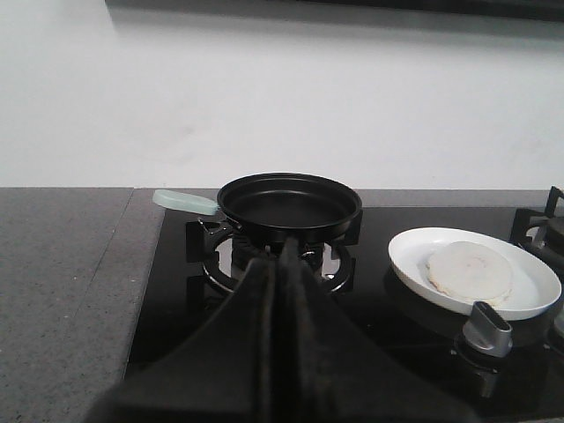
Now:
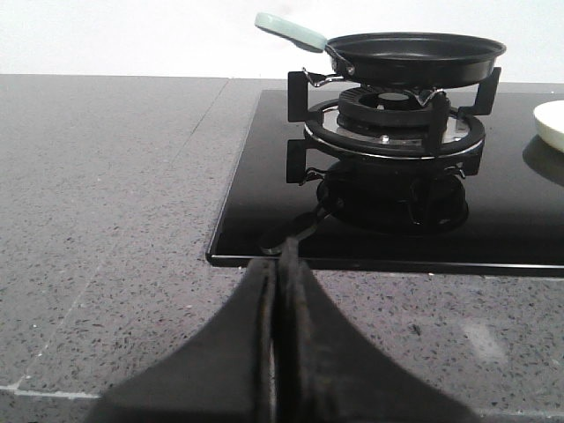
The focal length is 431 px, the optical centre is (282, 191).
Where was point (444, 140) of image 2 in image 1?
[320, 279]
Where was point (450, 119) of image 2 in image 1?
[327, 249]
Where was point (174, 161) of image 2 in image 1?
[76, 317]
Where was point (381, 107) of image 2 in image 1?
[268, 247]
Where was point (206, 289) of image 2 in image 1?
out of view
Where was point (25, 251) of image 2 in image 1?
out of view
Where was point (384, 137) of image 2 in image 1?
hidden
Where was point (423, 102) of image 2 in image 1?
[299, 255]
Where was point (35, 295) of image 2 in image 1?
out of view
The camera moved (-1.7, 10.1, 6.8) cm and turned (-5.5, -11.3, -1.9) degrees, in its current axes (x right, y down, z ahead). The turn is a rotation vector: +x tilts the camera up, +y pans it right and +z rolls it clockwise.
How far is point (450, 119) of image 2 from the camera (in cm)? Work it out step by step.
Match in image 1: (327, 249)
Lens distortion: small
Corrected for the turn = (327, 249) rotated by (5.5, 11.3, 1.9) degrees = (414, 212)
Shift in y = 212 - 119 = 93 px
Pixels from centre = 212 - 191 = 21 px
Depth = (focal length · move down - pixels from centre · move ahead) / shift = (431 · 10.1 - 21 · 6.8) / 93 = (4353.1 - 142.8) / 93 = 4210.3 / 93 = 45.3 cm
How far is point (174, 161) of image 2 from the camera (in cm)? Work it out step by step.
Match in image 1: (76, 317)
Lens distortion: small
Corrected for the turn = (76, 317) rotated by (5.5, 11.3, 1.9) degrees = (173, 261)
Shift in y = 261 - 161 = 100 px
Pixels from centre = 261 - 191 = 70 px
Depth = (focal length · move down - pixels from centre · move ahead) / shift = (431 · 10.1 - 70 · 6.8) / 100 = (4353.1 - 476) / 100 = 3877.1 / 100 = 38.8 cm
